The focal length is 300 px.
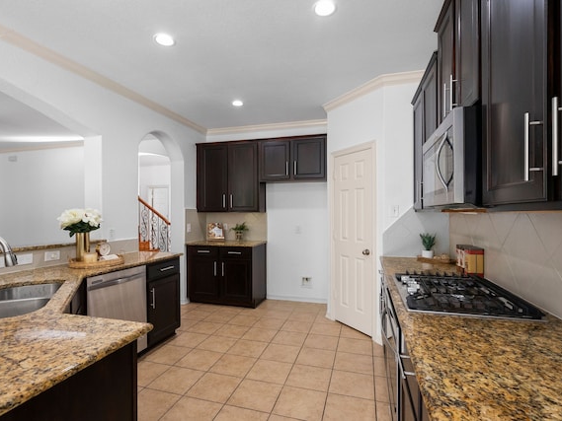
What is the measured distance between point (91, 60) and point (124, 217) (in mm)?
1517

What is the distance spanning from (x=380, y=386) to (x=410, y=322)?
53.9 inches

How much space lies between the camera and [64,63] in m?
2.56

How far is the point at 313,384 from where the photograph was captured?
237 centimetres

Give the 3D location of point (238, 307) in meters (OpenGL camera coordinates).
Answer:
(-0.60, -1.36, -4.25)

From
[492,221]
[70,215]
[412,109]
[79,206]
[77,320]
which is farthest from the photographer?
[79,206]

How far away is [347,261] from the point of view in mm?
3530

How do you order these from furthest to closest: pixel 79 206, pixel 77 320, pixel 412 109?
pixel 79 206, pixel 412 109, pixel 77 320

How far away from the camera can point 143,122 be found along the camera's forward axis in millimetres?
3533

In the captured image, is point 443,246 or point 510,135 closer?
point 510,135

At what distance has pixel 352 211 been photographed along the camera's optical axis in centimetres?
345

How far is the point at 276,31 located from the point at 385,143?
1486 millimetres

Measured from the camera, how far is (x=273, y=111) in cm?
399

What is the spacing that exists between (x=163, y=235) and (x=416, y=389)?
503 cm

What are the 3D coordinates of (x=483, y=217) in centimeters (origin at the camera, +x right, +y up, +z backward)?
(138, -5, -211)

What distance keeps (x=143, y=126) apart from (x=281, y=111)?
1709mm

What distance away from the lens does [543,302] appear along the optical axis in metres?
1.38

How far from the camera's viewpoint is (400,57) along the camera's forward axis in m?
2.63

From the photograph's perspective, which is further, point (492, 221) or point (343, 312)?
point (343, 312)

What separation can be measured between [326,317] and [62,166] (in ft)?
17.9

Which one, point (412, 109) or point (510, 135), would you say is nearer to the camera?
point (510, 135)

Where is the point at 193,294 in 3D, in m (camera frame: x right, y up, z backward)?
(-1.28, -1.22, -4.41)

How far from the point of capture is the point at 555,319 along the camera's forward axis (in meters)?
1.27
